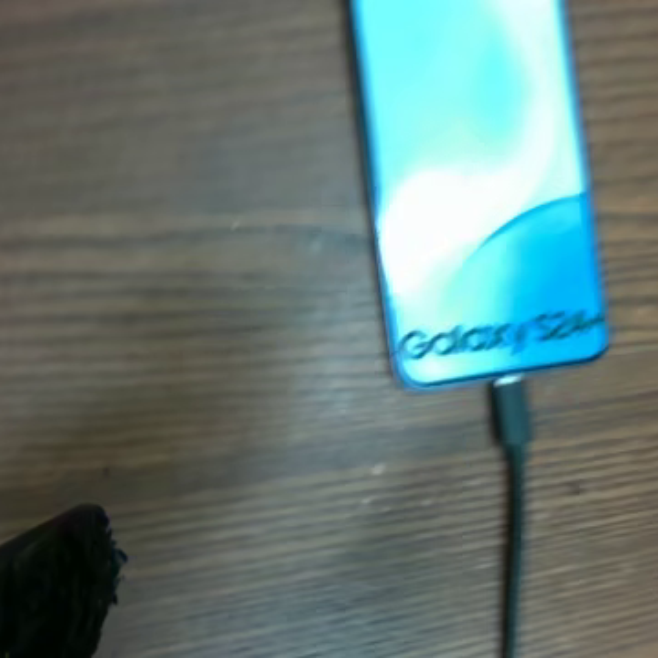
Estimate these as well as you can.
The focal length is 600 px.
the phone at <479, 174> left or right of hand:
Right
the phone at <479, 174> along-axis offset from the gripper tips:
124 mm
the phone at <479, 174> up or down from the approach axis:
Up
